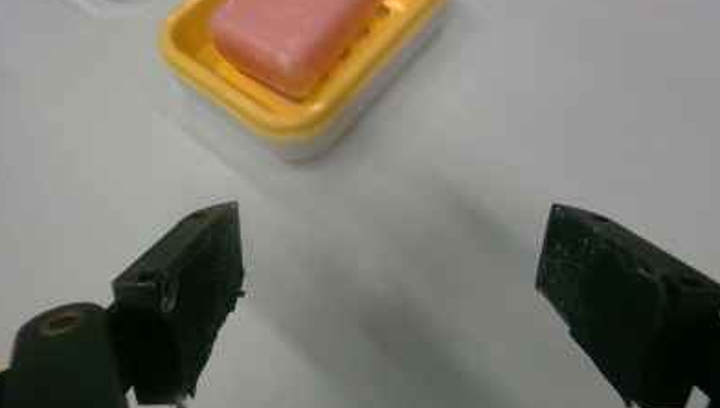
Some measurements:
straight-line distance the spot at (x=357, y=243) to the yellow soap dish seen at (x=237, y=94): 8.1 centimetres
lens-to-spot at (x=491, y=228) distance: 18.1 centimetres
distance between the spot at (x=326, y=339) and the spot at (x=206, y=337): 9.3 centimetres
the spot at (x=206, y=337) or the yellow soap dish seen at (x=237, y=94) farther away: The yellow soap dish seen at (x=237, y=94)
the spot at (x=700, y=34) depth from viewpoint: 22.2 centimetres
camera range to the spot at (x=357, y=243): 17.9 centimetres
